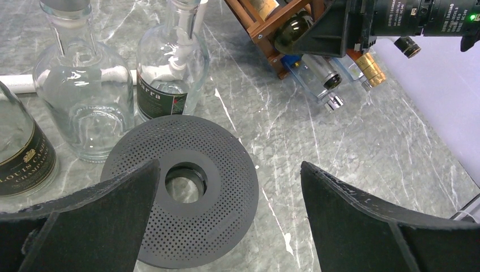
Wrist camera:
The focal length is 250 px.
[request] To stack the grey perforated disc on top of the wine bottle @ <82, 76>, which way across the picture must the grey perforated disc be moved, right or left? Format: JSON
[reply] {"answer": "left"}
[request] Which side of the wine bottle @ <82, 76> is the midpoint between the wine bottle @ <82, 76> and the grey perforated disc, left or right? Format: JSON
[reply] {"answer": "right"}
[request] If the photo were read like a map with north at the top, which of the grey perforated disc or the wine bottle @ <82, 76> would be further south? Format: JSON
[reply] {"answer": "the grey perforated disc"}
